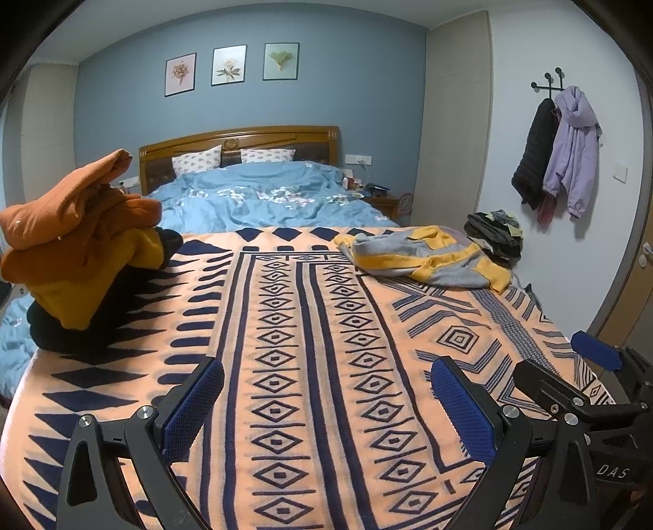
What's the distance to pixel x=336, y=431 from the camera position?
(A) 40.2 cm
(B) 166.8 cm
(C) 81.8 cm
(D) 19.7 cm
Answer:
D
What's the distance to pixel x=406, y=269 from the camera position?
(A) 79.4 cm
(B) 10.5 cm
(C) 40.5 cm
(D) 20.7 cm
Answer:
C
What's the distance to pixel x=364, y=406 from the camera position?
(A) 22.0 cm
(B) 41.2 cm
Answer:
A
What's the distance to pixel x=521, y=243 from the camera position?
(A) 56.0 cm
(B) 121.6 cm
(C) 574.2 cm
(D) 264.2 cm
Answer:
B
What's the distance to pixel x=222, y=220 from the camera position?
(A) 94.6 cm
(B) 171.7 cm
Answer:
A
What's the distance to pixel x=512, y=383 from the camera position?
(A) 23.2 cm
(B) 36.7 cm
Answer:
A
